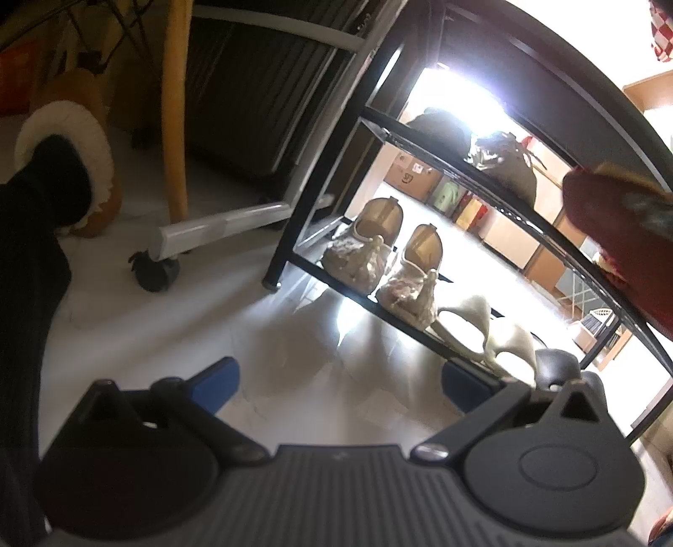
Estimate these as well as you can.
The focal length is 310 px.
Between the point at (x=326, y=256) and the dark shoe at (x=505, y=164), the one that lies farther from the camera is the point at (x=326, y=256).
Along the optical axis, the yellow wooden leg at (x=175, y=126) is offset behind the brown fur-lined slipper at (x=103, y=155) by 0.042 metres.
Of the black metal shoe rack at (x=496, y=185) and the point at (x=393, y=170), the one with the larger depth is the point at (x=393, y=170).
